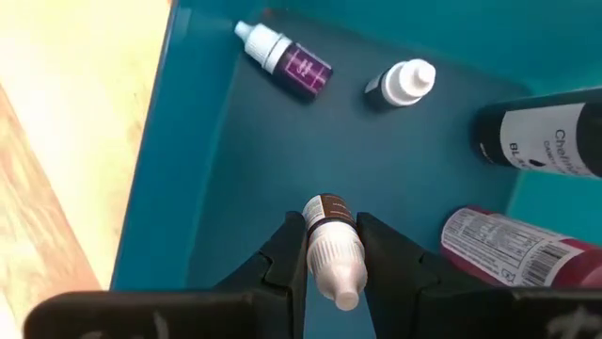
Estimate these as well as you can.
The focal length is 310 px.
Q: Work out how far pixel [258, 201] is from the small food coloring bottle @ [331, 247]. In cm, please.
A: 8.5
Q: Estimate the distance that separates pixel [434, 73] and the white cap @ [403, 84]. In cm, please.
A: 1.2
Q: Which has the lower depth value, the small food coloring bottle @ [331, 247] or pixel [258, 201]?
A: small food coloring bottle @ [331, 247]
